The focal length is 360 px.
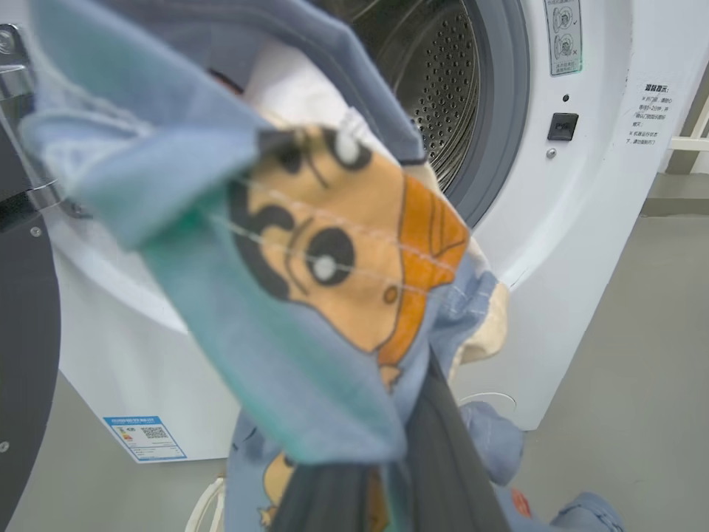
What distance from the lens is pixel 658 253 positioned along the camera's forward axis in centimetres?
90.6

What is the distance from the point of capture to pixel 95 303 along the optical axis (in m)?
0.341

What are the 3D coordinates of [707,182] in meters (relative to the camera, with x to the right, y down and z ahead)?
(1.287, -0.307, 1.136)

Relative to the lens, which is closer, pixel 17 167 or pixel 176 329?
pixel 17 167

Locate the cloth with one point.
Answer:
(297, 244)

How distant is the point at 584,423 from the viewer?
526mm

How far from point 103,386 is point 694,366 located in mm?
917

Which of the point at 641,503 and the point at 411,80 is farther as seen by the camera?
the point at 641,503

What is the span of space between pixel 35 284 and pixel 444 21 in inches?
13.04

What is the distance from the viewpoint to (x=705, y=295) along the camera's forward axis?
751mm

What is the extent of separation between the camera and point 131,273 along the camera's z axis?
0.342 metres

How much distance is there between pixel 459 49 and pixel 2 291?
33.7 cm

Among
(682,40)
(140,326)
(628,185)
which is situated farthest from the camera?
(140,326)

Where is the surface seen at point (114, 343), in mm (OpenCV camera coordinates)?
(-226, 74, 370)

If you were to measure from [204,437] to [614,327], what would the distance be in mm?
757

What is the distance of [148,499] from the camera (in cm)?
49.0

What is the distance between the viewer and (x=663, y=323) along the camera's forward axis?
690 mm

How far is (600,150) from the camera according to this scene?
0.268 meters
